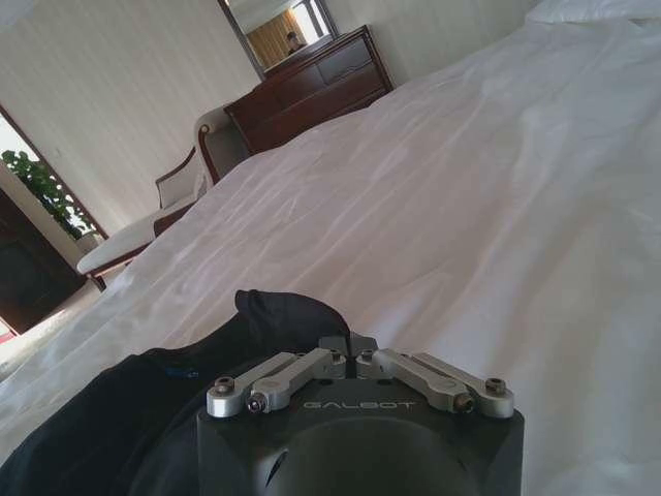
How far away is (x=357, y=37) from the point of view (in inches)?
101.51

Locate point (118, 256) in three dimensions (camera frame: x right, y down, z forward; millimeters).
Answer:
(-1691, 45, 3279)

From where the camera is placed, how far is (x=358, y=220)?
518 mm

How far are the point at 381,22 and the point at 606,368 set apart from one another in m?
3.204

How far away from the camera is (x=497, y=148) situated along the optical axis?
49.6cm

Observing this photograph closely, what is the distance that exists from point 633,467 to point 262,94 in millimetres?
2972

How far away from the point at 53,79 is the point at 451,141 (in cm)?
399.9

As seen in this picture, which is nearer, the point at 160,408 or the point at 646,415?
the point at 646,415

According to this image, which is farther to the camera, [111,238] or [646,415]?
[111,238]

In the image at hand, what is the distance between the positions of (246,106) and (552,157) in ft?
9.073

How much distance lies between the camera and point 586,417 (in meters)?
0.193

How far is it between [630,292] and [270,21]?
329.7cm

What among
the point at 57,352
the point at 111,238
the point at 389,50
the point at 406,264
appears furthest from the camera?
the point at 111,238

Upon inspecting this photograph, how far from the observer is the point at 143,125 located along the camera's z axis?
3519 mm

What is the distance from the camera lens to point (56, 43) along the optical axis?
3274mm

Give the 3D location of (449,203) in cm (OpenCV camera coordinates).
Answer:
(13.5, -5.3, 44.1)

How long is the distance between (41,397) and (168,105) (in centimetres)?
335.7

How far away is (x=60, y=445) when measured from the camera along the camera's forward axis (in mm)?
290

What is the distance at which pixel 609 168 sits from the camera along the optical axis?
0.349 m

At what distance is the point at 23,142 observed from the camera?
378.1 cm

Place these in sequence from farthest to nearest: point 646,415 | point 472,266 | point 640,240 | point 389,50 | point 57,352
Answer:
1. point 389,50
2. point 57,352
3. point 472,266
4. point 640,240
5. point 646,415

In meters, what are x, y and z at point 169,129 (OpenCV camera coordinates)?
(-1.357, -1.058, 3.503)

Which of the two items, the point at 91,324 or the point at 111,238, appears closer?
the point at 91,324
